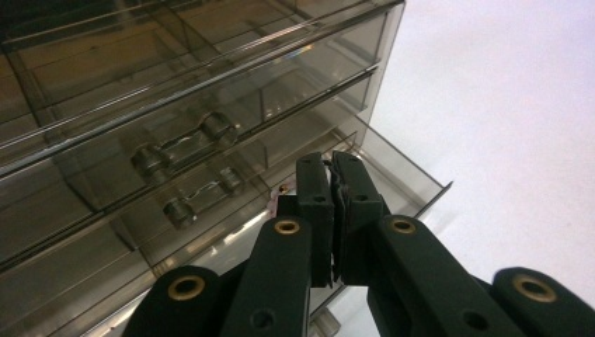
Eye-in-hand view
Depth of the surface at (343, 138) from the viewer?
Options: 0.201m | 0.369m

0.201m

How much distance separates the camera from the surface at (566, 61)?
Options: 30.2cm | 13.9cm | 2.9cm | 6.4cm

30.2cm

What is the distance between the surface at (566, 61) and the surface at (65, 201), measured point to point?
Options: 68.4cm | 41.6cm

41.6cm

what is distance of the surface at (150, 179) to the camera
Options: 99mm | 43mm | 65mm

99mm

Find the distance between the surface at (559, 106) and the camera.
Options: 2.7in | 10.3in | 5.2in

10.3in

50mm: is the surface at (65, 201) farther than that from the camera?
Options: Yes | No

Yes

